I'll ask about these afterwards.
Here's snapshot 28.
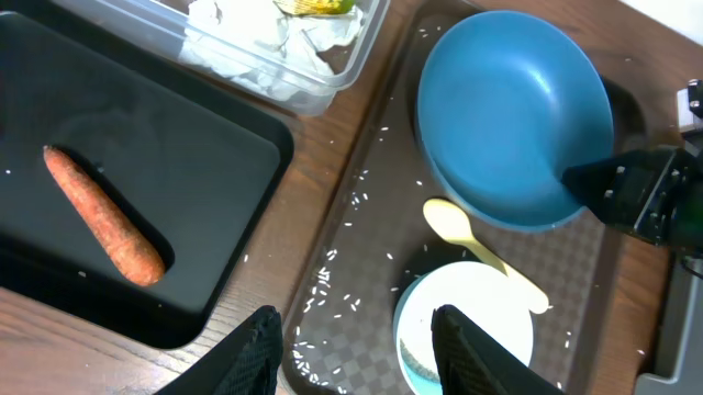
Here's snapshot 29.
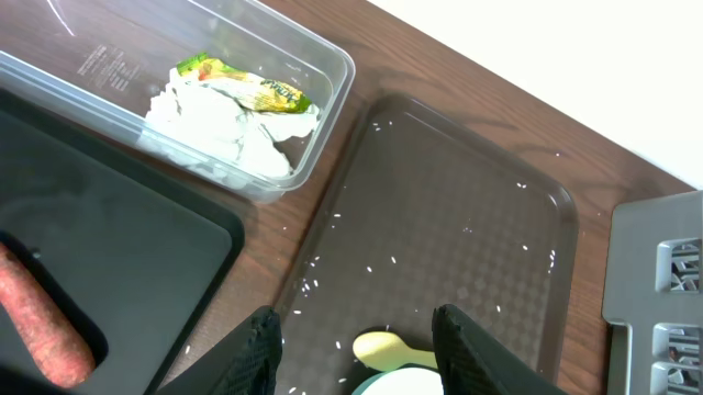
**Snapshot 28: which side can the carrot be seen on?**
Left.

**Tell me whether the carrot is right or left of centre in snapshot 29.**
Left.

